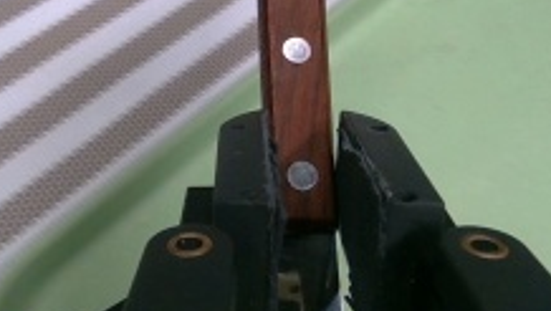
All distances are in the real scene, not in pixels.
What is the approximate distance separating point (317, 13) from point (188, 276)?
2.29 inches

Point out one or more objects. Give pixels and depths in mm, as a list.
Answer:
- wooden-handled table knife (294,21): 101 mm

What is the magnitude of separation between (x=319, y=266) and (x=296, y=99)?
0.095ft

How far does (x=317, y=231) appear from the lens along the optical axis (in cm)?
9.2

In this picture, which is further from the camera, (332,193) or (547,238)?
(547,238)

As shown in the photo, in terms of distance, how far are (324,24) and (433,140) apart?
111 mm

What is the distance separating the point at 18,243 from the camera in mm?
163

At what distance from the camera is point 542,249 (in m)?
0.190

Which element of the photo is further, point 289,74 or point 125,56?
point 125,56

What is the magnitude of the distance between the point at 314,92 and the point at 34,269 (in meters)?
0.103

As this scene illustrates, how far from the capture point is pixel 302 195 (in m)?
0.093

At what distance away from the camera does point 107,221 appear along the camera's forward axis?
166 mm

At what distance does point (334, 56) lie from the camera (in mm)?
208

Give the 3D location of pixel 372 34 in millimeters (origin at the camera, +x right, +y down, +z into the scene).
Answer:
(38, -48, 216)

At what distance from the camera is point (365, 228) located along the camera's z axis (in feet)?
0.268

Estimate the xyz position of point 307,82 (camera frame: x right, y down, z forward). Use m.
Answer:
(0.006, -0.013, 0.099)

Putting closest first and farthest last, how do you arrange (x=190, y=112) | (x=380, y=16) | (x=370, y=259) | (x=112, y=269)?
(x=370, y=259)
(x=112, y=269)
(x=190, y=112)
(x=380, y=16)

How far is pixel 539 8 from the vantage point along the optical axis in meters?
0.238
